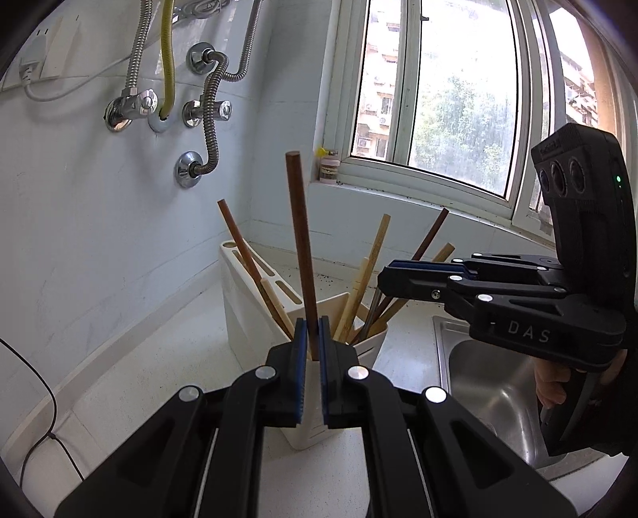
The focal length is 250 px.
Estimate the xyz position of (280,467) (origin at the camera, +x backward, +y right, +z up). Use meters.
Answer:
(-0.196, -0.038, -0.215)

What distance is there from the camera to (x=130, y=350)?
0.289 m

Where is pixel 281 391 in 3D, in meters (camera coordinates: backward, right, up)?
(-0.074, -0.011, -0.042)

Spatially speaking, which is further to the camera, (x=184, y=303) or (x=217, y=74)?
(x=184, y=303)

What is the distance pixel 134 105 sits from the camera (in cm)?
16.3

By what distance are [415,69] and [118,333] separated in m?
0.825

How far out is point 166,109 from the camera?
0.796ft

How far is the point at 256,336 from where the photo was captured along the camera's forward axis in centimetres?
21.3

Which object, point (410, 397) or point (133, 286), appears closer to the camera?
point (410, 397)

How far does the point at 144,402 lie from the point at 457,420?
343 millimetres

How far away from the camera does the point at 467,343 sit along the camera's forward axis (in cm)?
42.7

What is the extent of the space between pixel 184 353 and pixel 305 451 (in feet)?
0.744

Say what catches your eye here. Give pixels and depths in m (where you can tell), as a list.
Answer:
- table (168, 359): 0.301 m
- white holder (259, 319): 0.194 m
- dark chopstick (300, 239)

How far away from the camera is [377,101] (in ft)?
1.606

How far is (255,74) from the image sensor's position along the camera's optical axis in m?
0.411

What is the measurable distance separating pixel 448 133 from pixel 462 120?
0.057 meters

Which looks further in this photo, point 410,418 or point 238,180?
point 238,180

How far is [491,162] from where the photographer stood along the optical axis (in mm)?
468
